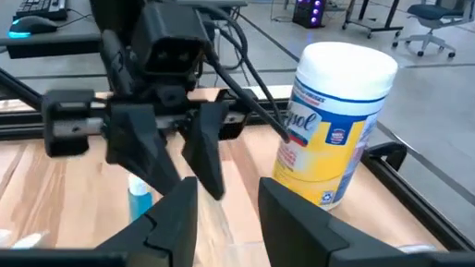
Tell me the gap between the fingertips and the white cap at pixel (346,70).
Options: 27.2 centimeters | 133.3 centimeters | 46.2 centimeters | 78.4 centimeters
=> 27.2 centimeters
